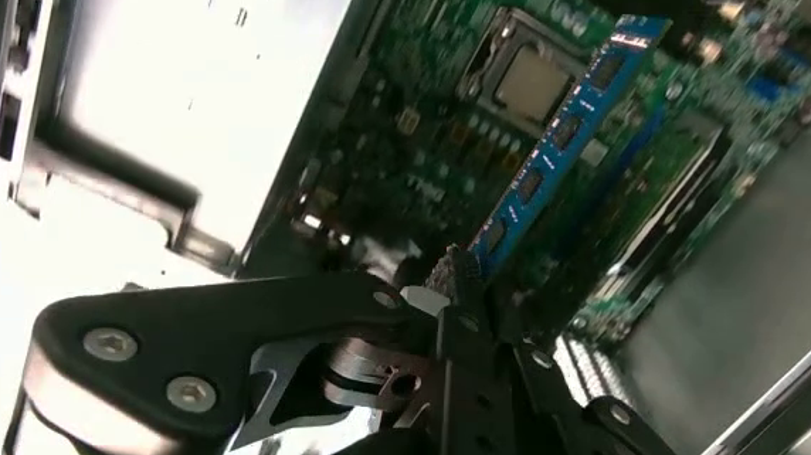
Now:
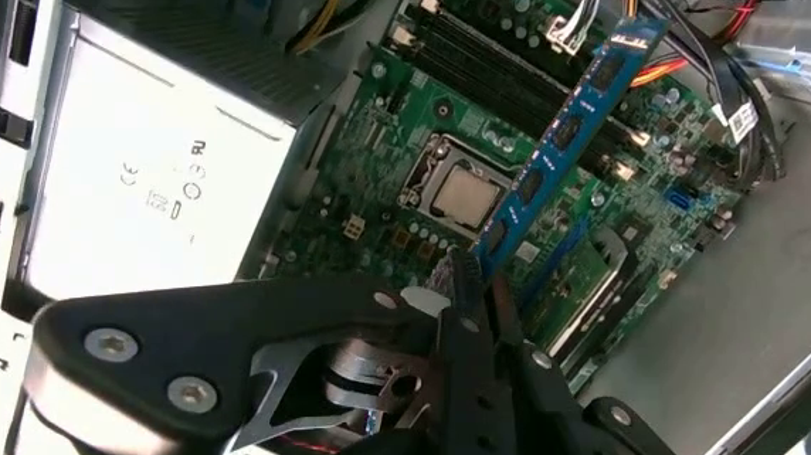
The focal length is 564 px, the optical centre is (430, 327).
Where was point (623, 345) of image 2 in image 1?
[691, 261]
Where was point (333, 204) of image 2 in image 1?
[387, 93]
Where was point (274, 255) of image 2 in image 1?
[317, 158]
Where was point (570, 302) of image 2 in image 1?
[651, 193]
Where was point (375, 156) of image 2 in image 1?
[433, 38]
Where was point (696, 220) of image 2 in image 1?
[780, 116]
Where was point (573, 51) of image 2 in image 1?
out of view
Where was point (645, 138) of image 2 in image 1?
[737, 8]
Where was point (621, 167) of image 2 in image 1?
[705, 47]
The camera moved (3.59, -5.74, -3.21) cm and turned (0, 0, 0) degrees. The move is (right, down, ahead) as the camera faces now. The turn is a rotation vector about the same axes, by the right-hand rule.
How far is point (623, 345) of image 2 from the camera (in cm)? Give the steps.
In image 1: (691, 261)
Lens distortion: small
Corrected for the turn = (691, 261) rotated by (0, 0, 0) degrees = (691, 261)
Disparity in y = 261 - 345 = -84 px
Pixels from centre = 261 - 327 = -66 px
Depth = (focal length * move down - pixels from centre * move ahead) / disparity = (564 * (-5.74) - (-66) * (-3.21)) / (-84) = (-3237.36 - 211.86) / (-84) = -3449.22 / (-84) = 41.1 cm
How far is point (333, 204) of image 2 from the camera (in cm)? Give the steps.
In image 1: (387, 93)
Lens distortion: small
Corrected for the turn = (387, 93) rotated by (0, 0, 0) degrees = (387, 93)
Disparity in y = 93 - 204 = -111 px
Pixels from centre = 93 - 327 = -234 px
Depth = (focal length * move down - pixels from centre * move ahead) / disparity = (564 * (-5.74) - (-234) * (-3.21)) / (-111) = (-3237.36 - 751.14) / (-111) = -3988.5 / (-111) = 35.9 cm
